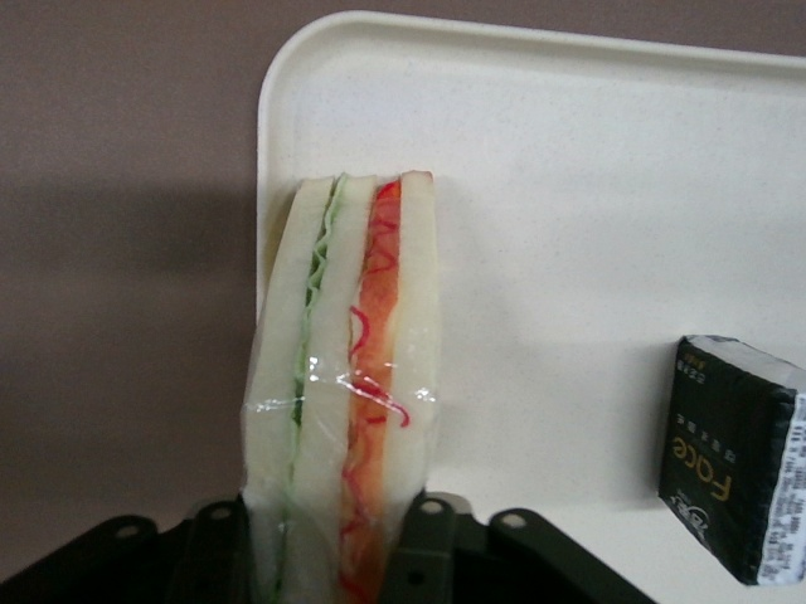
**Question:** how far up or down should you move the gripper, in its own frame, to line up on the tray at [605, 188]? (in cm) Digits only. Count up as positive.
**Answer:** 9.3

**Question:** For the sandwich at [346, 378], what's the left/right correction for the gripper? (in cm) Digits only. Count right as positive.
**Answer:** -0.3

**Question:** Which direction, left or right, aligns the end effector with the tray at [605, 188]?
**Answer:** right

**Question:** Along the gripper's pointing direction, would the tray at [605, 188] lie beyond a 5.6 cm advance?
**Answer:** no

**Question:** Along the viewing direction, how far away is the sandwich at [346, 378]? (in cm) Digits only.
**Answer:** 12.0

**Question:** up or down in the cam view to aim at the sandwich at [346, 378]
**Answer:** up

